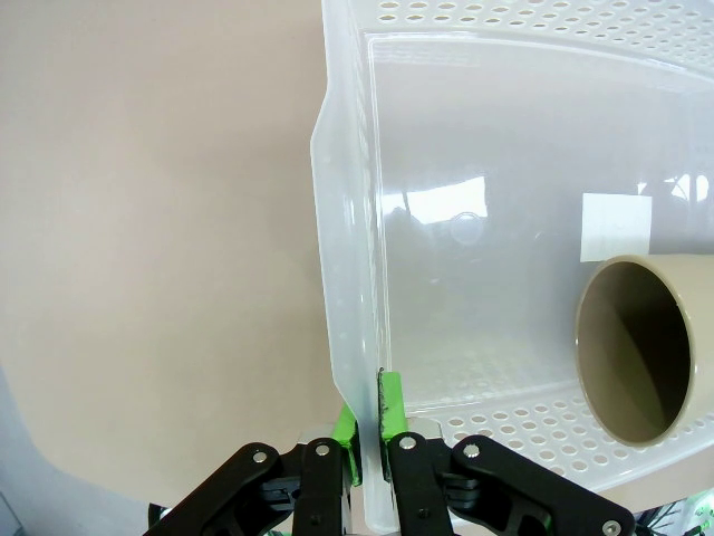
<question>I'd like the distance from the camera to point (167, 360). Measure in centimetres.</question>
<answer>26.7</answer>
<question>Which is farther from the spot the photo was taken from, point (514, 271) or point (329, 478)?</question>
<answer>point (514, 271)</answer>
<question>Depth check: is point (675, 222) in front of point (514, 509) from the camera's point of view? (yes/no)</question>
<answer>no</answer>
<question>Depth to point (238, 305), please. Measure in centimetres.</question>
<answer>24.7</answer>
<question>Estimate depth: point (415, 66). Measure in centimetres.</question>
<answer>19.0</answer>
